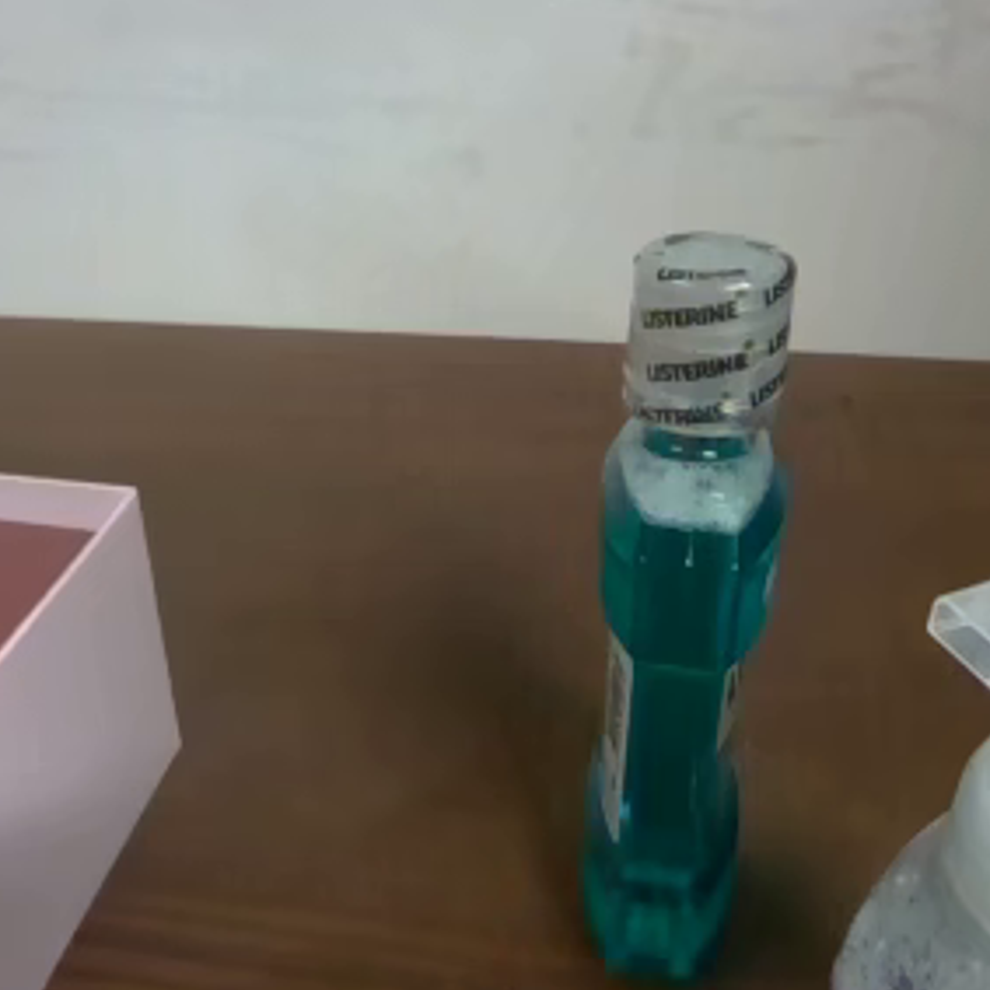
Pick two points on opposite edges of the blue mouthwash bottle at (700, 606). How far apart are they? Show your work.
Physical size ≈ 3.2 cm
Edges: (604, 602), (765, 610)
Size in pixels = √((765 − 604)² + (610 − 602)²) = 161 px
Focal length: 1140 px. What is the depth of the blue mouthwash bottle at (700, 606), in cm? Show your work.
Depth = focal length × physical size / size in pixels = 1140 × 3.2 / 161 = 22.7 cm
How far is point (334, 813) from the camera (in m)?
0.33
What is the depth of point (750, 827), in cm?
32.4
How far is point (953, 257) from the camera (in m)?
0.57
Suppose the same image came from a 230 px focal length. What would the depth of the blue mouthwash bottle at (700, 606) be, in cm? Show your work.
Depth = focal length × physical size / size in pixels = 230 × 3.2 / 161 = 4.6 cm
